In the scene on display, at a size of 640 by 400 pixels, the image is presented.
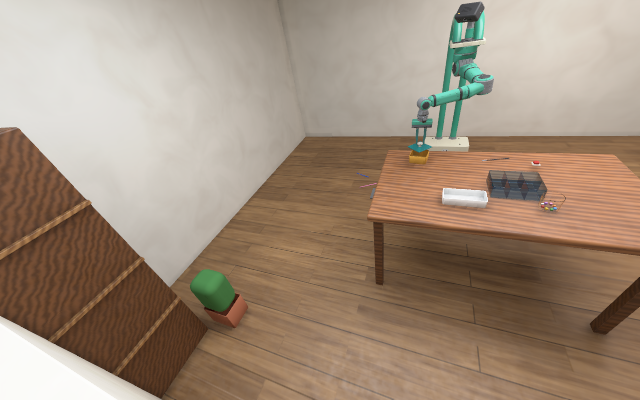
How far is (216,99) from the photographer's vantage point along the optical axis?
2.517 metres

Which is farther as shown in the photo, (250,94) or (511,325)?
(250,94)

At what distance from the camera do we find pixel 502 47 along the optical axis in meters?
2.811

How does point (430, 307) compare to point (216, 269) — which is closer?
point (430, 307)

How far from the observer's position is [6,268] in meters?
0.894

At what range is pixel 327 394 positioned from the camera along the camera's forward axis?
141.5cm

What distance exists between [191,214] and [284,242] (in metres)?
0.945

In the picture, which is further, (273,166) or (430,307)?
(273,166)

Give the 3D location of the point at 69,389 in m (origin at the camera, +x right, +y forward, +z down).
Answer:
(-0.489, 0.474, 0.370)

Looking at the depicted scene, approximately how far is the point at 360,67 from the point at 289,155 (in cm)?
166.6

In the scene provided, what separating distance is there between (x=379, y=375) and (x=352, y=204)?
162.8 cm

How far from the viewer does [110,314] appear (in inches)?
48.17

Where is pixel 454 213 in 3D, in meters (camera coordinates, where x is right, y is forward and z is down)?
(0.751, 1.354, 0.075)

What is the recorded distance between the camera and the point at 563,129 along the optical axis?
10.125ft

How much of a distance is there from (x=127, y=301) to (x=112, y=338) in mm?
180

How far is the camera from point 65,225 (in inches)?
40.70

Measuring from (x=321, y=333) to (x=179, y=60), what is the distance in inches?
98.60

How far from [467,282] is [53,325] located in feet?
7.747

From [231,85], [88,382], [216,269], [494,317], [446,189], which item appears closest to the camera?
[88,382]

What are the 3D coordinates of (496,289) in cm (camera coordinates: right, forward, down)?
(125.9, 173.2, 63.9)

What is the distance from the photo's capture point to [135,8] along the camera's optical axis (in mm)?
1763

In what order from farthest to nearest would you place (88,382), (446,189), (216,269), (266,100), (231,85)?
(266,100) > (231,85) > (216,269) > (446,189) > (88,382)

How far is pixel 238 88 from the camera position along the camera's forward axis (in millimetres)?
2793
